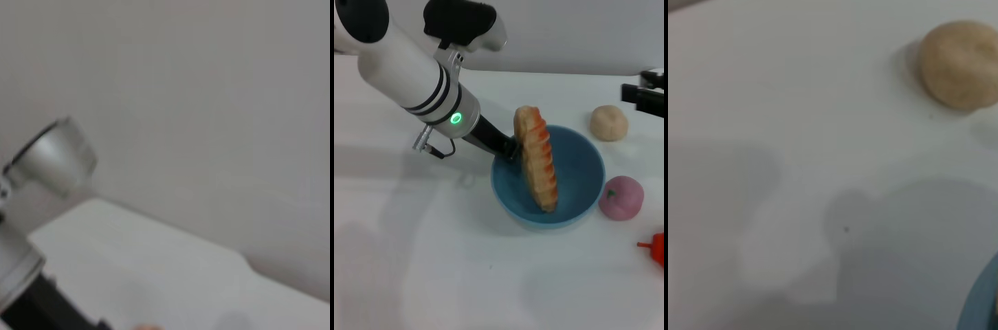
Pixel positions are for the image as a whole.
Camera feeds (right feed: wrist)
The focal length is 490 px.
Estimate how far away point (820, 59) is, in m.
0.323
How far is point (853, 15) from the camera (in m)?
0.348
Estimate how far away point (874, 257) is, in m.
0.268
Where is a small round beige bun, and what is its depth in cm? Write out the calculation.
Position in the image: (969, 64)
Edge pixels: (940, 26), (992, 105)
Size in pixels = √((992 − 940)² + (105 − 26)²) = 95 px
Physical size ≈ 5.9 cm
Distance = focal length × physical size / size in pixels = 490 × 5.9 / 95 = 30.4 cm
